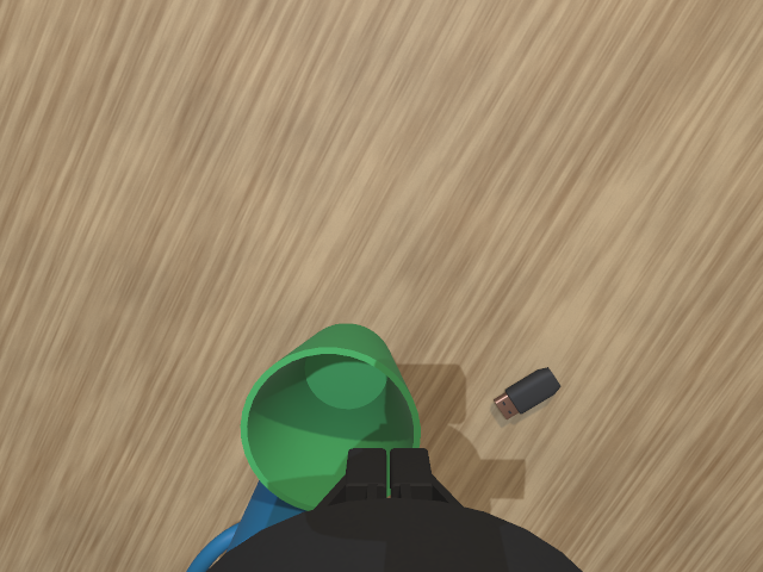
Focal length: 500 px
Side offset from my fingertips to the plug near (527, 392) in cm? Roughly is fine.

Right 8 cm.

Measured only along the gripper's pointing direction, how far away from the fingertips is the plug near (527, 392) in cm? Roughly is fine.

14 cm.

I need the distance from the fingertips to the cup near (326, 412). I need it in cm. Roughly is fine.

15 cm.

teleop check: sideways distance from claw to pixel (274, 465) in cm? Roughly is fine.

Left 5 cm.

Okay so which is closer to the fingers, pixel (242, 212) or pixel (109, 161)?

Pixel (242, 212).

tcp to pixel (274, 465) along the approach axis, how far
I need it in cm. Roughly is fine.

8 cm.

